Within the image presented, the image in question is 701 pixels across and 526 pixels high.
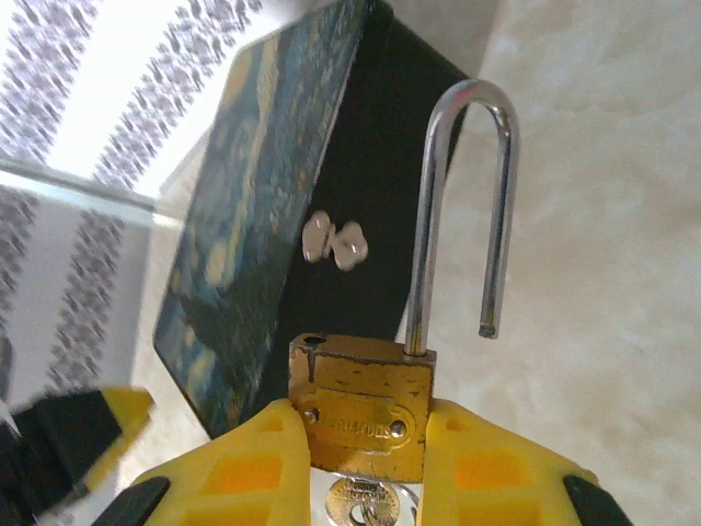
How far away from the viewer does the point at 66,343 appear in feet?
2.23

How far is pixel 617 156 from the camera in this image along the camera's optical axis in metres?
0.18

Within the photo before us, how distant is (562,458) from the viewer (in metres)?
0.07

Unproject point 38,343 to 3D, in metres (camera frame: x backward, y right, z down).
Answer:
(-0.656, -0.480, 0.117)

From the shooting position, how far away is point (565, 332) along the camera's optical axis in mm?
185

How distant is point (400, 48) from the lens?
0.699ft

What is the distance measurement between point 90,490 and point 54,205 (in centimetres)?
63.4

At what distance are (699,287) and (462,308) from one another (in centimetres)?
10.1

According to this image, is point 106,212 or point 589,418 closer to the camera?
point 589,418

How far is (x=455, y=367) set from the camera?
22.4cm

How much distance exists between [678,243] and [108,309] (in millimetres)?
793

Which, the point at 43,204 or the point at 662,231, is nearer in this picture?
the point at 662,231

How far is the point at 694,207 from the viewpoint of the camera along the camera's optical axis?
158 millimetres

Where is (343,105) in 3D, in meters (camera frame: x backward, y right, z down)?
(-0.201, -0.003, -0.076)

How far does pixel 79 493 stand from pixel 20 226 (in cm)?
61.0

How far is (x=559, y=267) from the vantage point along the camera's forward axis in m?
0.19

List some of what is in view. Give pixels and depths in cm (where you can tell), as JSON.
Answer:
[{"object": "starry-night box", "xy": [263, 219], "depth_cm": 23.4}, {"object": "padlock", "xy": [365, 384], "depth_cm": 8.4}, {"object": "shackle", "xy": [466, 208], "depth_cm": 23.9}, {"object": "key", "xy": [367, 502]}]

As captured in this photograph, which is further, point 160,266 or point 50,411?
point 160,266
